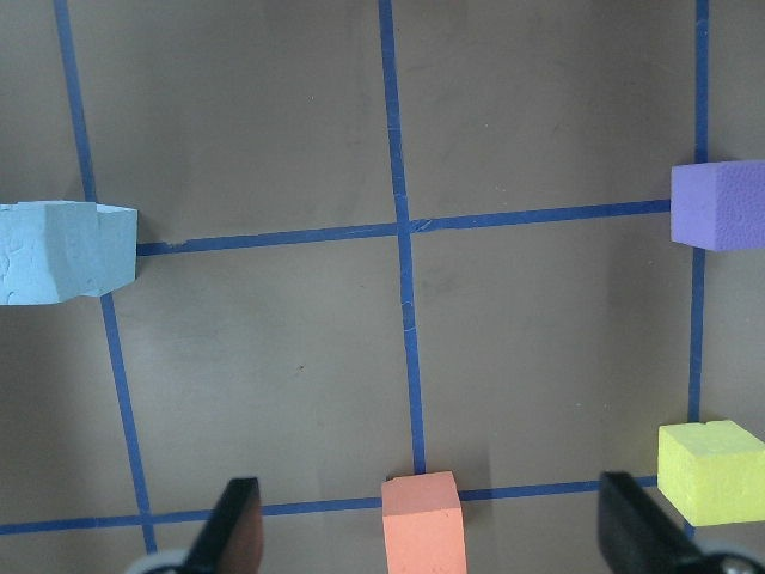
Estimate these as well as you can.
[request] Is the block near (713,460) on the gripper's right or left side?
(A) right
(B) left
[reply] (A) right
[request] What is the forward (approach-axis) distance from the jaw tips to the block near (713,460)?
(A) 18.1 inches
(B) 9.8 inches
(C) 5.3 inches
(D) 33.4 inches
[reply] (B) 9.8 inches
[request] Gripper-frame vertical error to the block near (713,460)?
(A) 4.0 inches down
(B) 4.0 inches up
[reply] (A) 4.0 inches down
